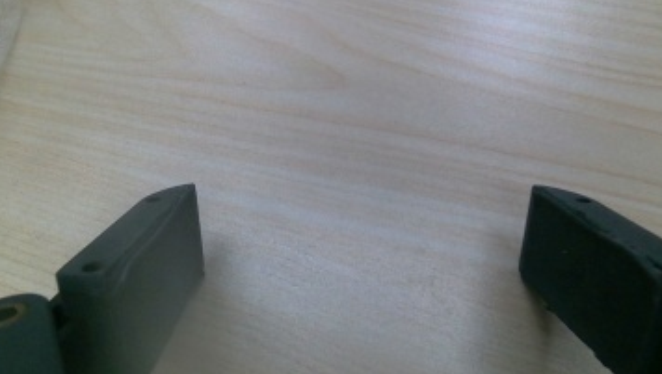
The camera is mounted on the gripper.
**Question:** Please tell me the depth of the surface at 71,175 as seen from the camera. Give it in millimetres. Roughly is fine.
**Answer:** 117 mm or so.

**Question:** Please tell me the depth of the surface at 489,218 as seen from the camera. Give it in millimetres. Roughly is fine.
**Answer:** 113 mm or so.

**Question:** Please tell me the depth of the surface at 432,283 as seen from the camera. Give it in millimetres. Roughly is fine.
**Answer:** 105 mm or so.

**Question:** Please tell me the depth of the surface at 597,4 as seen from the camera. Give it in millimetres. Roughly is fine.
**Answer:** 154 mm or so.

**Question:** Please tell me the depth of the surface at 201,125 as seen from the camera. Give it in millimetres. Roughly is fine.
**Answer:** 125 mm or so.

**Question:** Please tell me the depth of the surface at 514,250 as seen from the camera. Give it in millimetres. Roughly is fine.
**Answer:** 109 mm or so.

**Question:** Taking 50 mm as the threshold, is the surface at 168,200 beyond it from the camera? (Y/N)
**Answer:** Y

